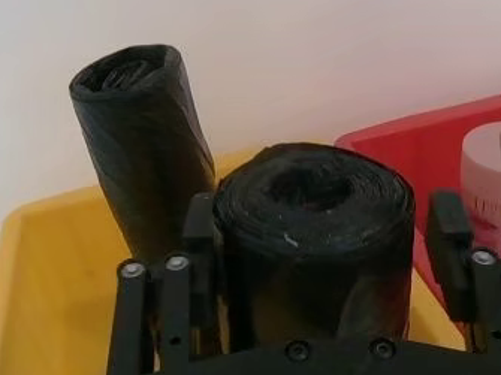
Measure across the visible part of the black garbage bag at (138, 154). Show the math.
Real span ≈ 3.9 cm
Endpoints: (96, 169), (201, 134)
Span in pixels = √((201 - 96)² + (169 - 134)²) = 111 px
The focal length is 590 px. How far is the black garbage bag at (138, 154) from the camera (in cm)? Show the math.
Depth = focal length × real span / span in pixels = 590 × 3.9 / 111 = 20.7 cm
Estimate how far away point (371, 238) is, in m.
0.149
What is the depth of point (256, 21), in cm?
34.9
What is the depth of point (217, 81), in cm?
35.5
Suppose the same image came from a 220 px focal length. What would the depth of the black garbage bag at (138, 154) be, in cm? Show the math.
Depth = focal length × real span / span in pixels = 220 × 3.9 / 111 = 7.7 cm
